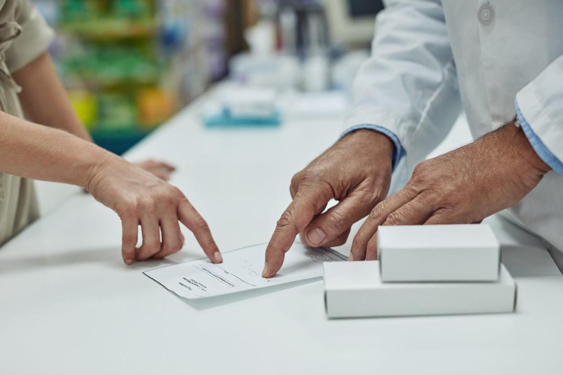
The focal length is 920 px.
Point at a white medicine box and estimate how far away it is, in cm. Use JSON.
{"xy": [438, 253], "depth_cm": 77.0}
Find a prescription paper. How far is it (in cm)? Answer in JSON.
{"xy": [241, 270], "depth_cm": 92.2}
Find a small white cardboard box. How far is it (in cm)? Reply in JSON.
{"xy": [409, 297], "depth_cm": 79.6}
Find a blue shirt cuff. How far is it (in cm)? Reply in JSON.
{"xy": [386, 132], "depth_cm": 103.6}
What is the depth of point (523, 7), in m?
0.90
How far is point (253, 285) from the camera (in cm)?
88.0
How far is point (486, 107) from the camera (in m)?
0.98
